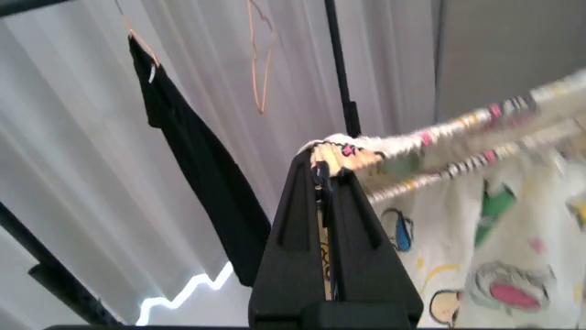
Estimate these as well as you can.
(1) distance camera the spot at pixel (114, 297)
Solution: The spot at pixel (114, 297) has a depth from the camera of 115.4 centimetres.
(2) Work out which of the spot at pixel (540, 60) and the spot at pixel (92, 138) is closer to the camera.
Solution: Depth-wise, of the spot at pixel (540, 60) and the spot at pixel (92, 138), the nearer is the spot at pixel (92, 138).
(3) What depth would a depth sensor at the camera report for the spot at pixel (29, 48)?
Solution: From the viewpoint of this photo, the spot at pixel (29, 48) is 74.5 centimetres away.
